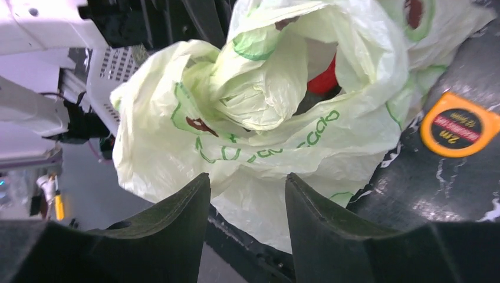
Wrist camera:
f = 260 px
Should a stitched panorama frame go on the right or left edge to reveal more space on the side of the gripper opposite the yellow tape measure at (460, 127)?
left
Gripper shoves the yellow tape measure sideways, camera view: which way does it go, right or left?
right
